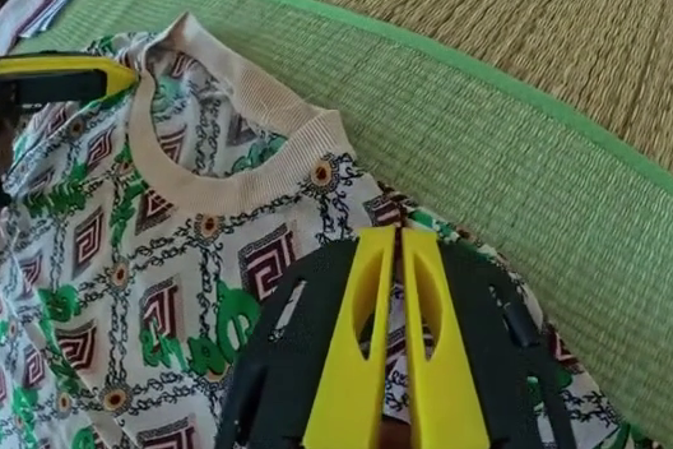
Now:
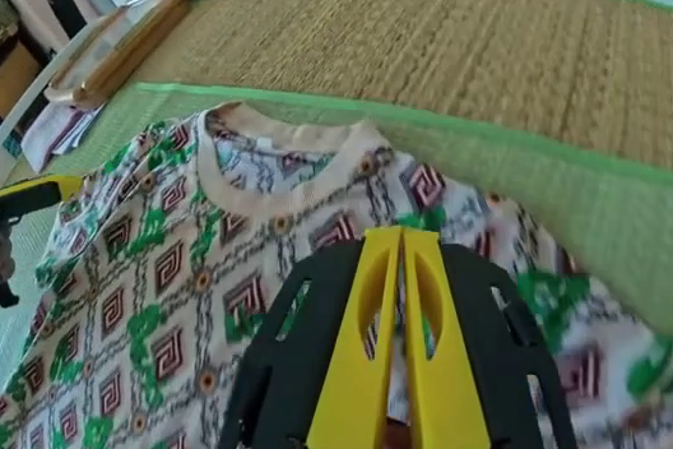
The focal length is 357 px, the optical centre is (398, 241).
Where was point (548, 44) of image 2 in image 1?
[622, 17]
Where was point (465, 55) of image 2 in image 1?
[526, 1]
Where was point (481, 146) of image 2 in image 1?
[531, 119]
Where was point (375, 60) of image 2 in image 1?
out of view
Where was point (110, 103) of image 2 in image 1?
out of view
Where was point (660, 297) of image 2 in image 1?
out of view
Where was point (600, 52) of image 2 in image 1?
out of view
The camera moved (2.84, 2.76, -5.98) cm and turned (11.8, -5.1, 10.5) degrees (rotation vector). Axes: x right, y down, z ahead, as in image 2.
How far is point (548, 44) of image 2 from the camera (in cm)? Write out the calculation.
Match in image 1: (622, 17)
Lens distortion: too large to triangulate
Estimated depth ≈ 33.0 cm
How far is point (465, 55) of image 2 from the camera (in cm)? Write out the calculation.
Match in image 1: (526, 1)
Lens distortion: too large to triangulate
Estimated depth ≈ 34.5 cm
